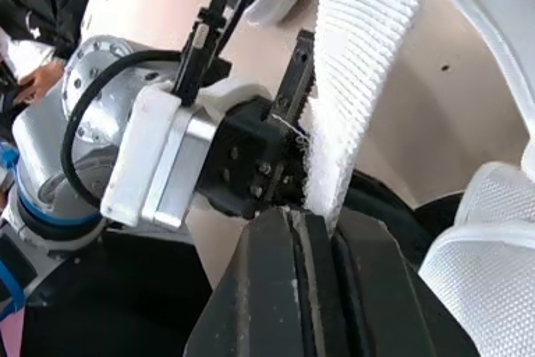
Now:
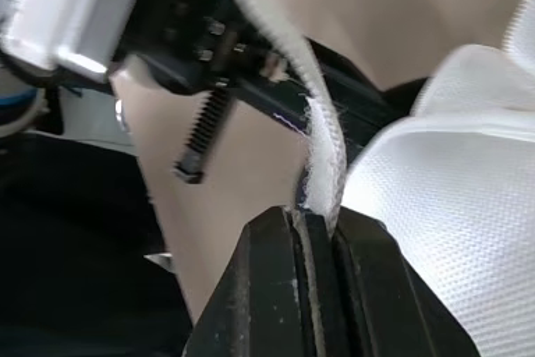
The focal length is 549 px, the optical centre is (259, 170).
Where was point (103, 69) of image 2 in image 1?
[180, 221]
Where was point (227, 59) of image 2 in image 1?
[275, 190]
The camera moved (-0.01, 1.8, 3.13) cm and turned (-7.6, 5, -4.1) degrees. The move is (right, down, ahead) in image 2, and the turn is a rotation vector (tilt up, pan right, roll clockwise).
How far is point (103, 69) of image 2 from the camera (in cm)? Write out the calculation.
In image 1: (180, 221)
Lens distortion: small
Without the rotation = (180, 221) rotated by (7.6, -5, 4.1) degrees = (130, 141)
Shift in y = 141 − 69 = 72 px
Pixels from centre = 141 − 170 = -29 px
Depth = (focal length × move down − pixels from centre × move ahead) / shift = (549 × 1.8 − (-29) × 3.13) / 72 = (988.2 − (-90.77)) / 72 = 1078.97 / 72 = 15.0 cm
